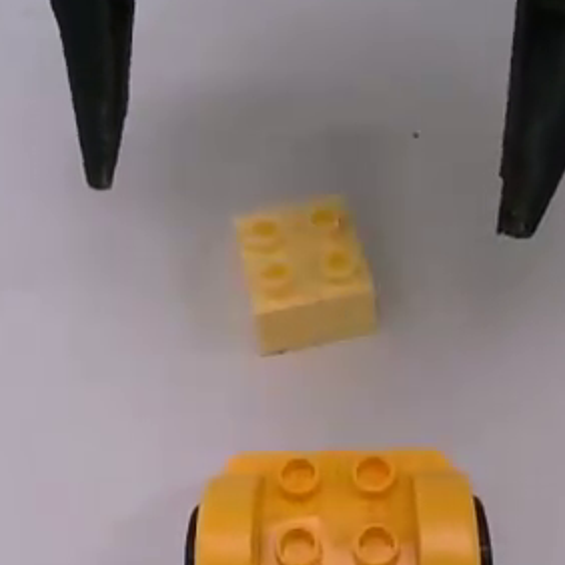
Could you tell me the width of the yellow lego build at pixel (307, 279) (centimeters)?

roughly 3.2 cm

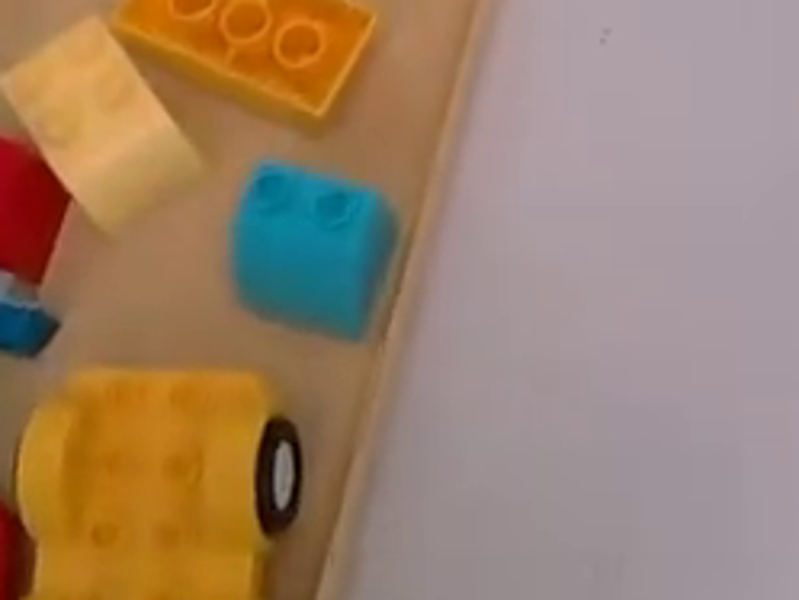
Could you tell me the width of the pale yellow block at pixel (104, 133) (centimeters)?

roughly 3.1 cm

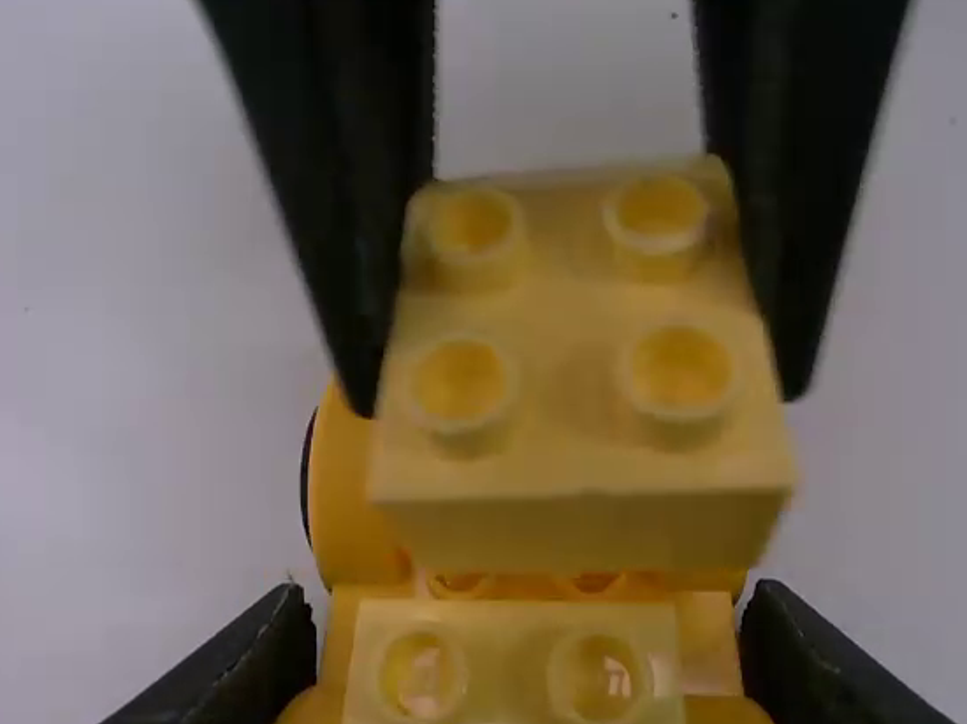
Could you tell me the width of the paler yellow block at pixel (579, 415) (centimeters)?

roughly 3.4 cm

